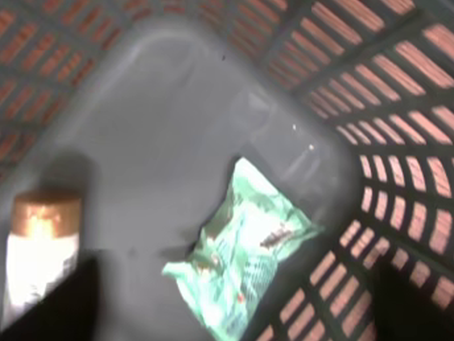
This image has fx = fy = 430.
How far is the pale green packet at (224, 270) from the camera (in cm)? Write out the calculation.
Physical span ≈ 11.6 cm
Edge pixels: (194, 313), (280, 193)
Span in the image = √((280 - 194)² + (313 - 193)²) = 148 px
Depth = focal length · physical span / span in the image = 430 · 11.6 / 148 = 33.7 cm
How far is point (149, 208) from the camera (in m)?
0.34
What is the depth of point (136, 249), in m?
0.34
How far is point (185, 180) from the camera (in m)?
0.34
